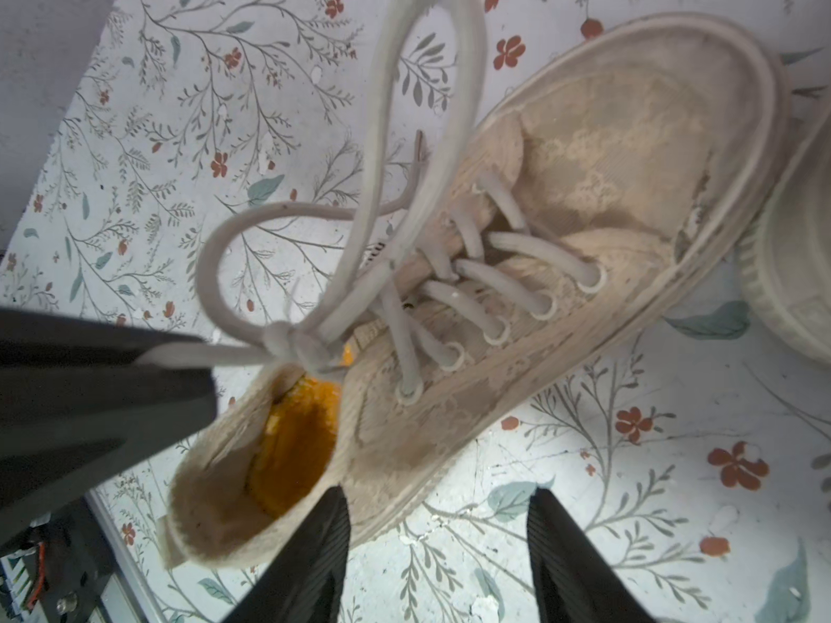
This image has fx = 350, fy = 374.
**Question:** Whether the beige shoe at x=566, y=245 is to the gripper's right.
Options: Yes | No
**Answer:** Yes

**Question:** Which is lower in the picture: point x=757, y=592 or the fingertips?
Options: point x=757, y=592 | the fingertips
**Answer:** point x=757, y=592

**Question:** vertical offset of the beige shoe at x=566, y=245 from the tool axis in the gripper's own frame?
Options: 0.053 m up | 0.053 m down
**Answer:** 0.053 m up

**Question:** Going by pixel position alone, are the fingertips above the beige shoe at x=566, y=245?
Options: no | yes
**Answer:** no

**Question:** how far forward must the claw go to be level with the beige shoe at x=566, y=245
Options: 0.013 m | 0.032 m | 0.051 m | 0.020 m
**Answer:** 0.051 m

